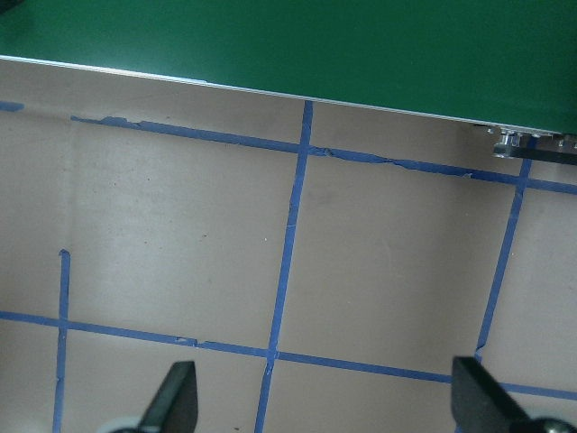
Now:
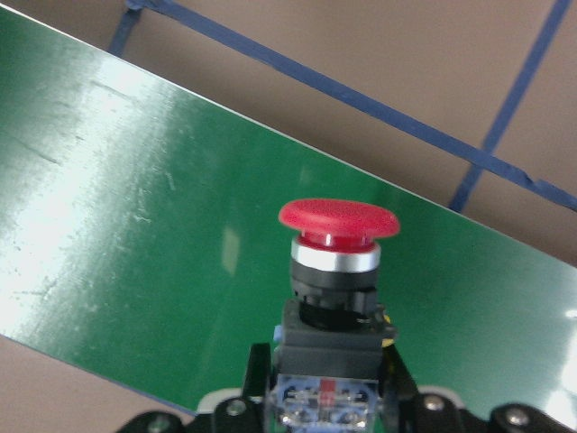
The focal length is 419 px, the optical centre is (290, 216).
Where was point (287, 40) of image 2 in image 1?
out of view
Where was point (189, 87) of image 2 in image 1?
out of view
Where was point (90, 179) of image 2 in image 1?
out of view
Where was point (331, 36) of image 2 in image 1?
out of view
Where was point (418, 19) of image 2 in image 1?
out of view
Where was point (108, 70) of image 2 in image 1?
out of view
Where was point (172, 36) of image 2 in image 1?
out of view
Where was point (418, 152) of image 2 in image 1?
out of view
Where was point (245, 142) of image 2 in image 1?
out of view
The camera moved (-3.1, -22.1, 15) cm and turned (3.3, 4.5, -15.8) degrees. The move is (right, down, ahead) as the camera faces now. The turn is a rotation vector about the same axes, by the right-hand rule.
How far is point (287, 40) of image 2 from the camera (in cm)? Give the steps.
In image 1: out of view, so can't triangulate
Estimated depth ≈ 26.7 cm
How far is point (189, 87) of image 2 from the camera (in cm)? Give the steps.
In image 1: out of view, so can't triangulate
Estimated depth ≈ 26.9 cm
